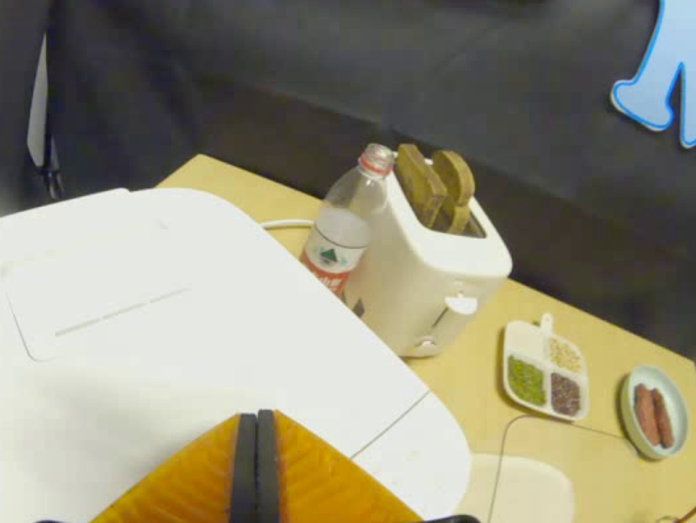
(1) What's the depth to pixel (376, 311)?
Options: 10.5 inches | 5.8 inches | 19.2 inches | 3.2 inches
Solution: 19.2 inches
(2) For my depth test, please say which of pixel (216, 136) and the white toaster at (426, 269) is the farther object.
Options: pixel (216, 136) | the white toaster at (426, 269)
Solution: pixel (216, 136)
(3) Work out whether pixel (207, 355) or pixel (249, 171) is the more distant one.
Options: pixel (249, 171) | pixel (207, 355)
Solution: pixel (249, 171)
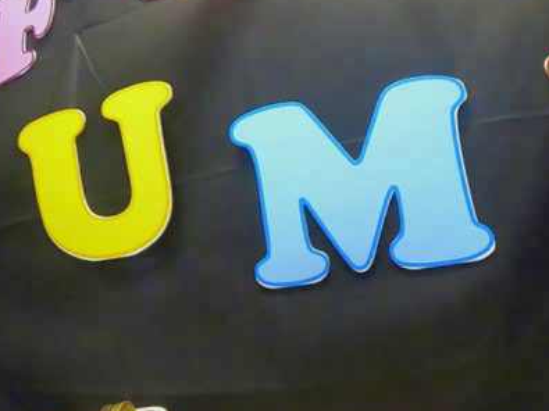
(4) What's the depth to pixel (506, 225)?
Options: 46.5 inches | 10.6 inches | 22.2 inches | 97.4 inches
Solution: 22.2 inches
(5) For my depth test, please say which of pixel (43, 133) and pixel (470, 93) is the farther object.
Options: pixel (43, 133) | pixel (470, 93)
Solution: pixel (43, 133)
(6) Work out whether pixel (117, 142) or pixel (405, 168) is the more distant one.
Options: pixel (117, 142) | pixel (405, 168)
Solution: pixel (117, 142)
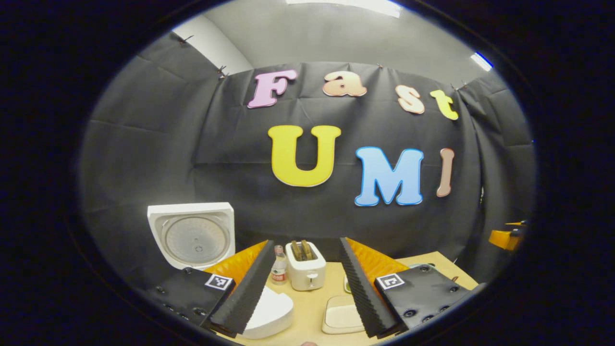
(7) What's the depth to the toaster at (305, 265)?
Options: 18.8 inches | 33.9 inches
Solution: 18.8 inches
(8) For my depth test, please say which of pixel (266, 95) and the bottle at (279, 265) is the farther object.
Options: the bottle at (279, 265) | pixel (266, 95)
Solution: pixel (266, 95)
(9) Work out whether pixel (239, 187) or pixel (281, 288) is the more distant one.
Options: pixel (239, 187) | pixel (281, 288)
Solution: pixel (239, 187)
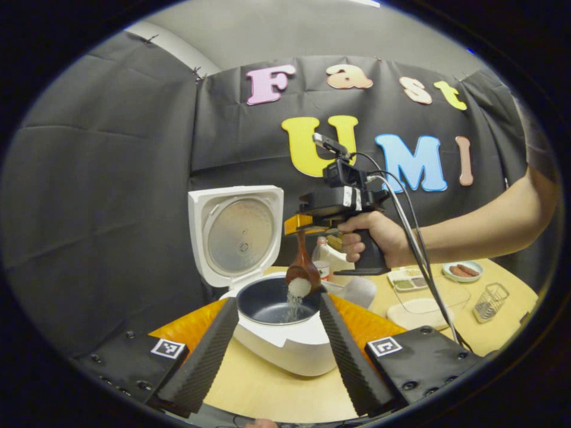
(10) What's the depth to pixel (330, 117)?
Options: 13.4 inches | 46.9 inches | 20.3 inches | 30.9 inches
Solution: 30.9 inches
(11) For my depth test, please say which of the white rice cooker at (284, 342) and the divided bean tray at (408, 280) is the farther object.
Options: the divided bean tray | the white rice cooker
Solution: the divided bean tray
(12) Work out whether pixel (402, 313) or pixel (170, 96) is the more distant one.
Options: pixel (170, 96) | pixel (402, 313)
Solution: pixel (170, 96)
